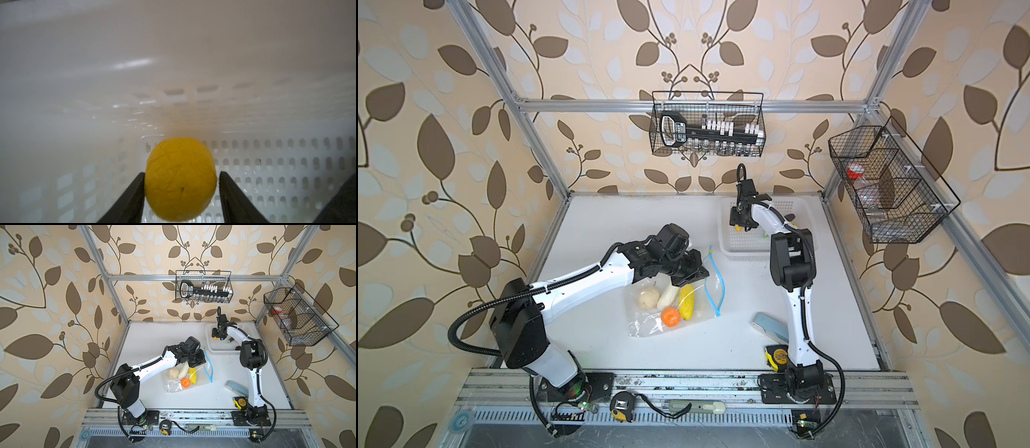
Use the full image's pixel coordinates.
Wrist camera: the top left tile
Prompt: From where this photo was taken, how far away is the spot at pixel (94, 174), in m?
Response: approx. 0.088 meters

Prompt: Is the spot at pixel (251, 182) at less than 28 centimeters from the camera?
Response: yes

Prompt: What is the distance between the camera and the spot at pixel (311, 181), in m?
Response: approx. 0.110 meters

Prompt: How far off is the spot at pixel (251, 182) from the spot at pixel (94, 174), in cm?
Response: approx. 13.1 centimeters

